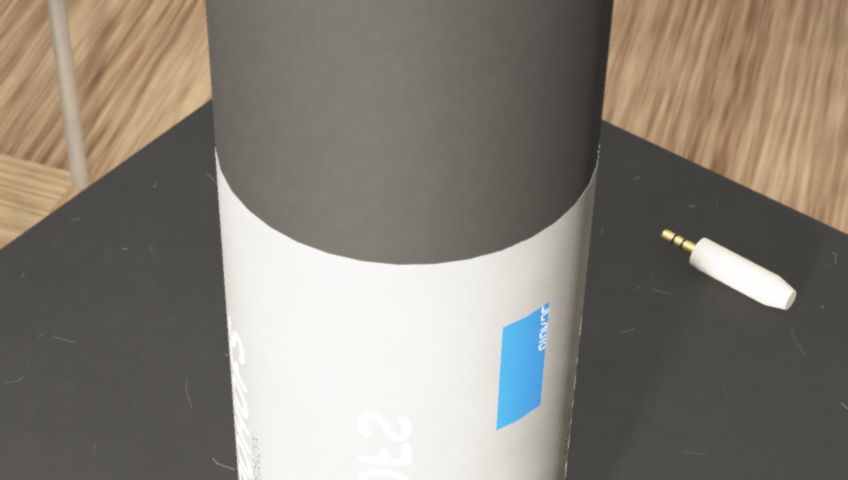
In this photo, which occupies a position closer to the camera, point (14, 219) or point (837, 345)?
point (837, 345)

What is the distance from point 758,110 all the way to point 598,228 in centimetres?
58.1

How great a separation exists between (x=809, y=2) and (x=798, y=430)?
75.9cm

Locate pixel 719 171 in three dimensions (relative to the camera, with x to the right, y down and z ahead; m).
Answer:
(0.179, -0.041, 1.164)

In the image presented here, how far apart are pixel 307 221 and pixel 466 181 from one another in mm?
37

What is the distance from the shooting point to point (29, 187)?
1131 millimetres

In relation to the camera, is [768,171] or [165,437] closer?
[165,437]

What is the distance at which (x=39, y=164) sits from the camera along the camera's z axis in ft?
3.763

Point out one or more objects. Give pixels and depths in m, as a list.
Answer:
- plug [735, 271]: 0.625 m

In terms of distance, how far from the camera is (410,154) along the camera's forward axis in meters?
0.390

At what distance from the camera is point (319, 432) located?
452 mm

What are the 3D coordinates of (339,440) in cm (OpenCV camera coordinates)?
(-2.0, 4.7, 45.1)

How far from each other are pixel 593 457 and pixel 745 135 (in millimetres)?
645

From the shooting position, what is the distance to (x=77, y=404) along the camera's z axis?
58.9 centimetres

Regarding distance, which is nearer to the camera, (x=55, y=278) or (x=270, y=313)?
(x=270, y=313)

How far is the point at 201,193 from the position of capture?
2.175ft

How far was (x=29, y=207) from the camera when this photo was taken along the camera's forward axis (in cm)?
111.8

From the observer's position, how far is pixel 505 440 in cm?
45.8
